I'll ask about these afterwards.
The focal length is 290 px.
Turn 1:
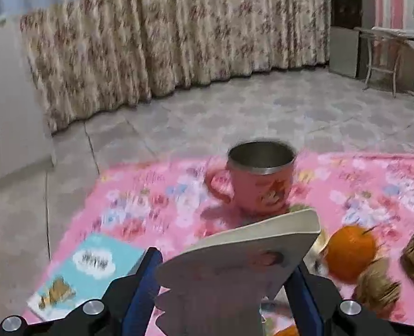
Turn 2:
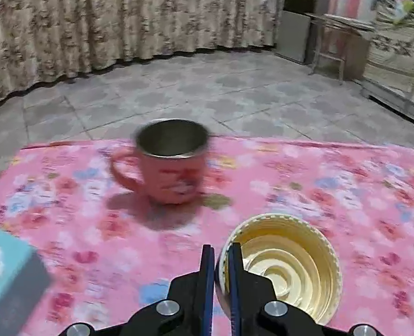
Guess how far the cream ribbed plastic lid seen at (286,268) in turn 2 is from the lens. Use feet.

0.4 feet

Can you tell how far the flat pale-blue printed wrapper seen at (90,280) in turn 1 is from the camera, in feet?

0.7 feet

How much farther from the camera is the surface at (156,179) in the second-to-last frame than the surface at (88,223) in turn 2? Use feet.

0.5 feet

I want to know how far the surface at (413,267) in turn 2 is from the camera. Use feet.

0.8 feet

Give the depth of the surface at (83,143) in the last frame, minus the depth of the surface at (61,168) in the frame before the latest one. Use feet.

-3.7 feet

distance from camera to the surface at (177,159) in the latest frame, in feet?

0.8 feet

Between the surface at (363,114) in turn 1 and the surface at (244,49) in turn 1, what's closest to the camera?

the surface at (363,114) in turn 1

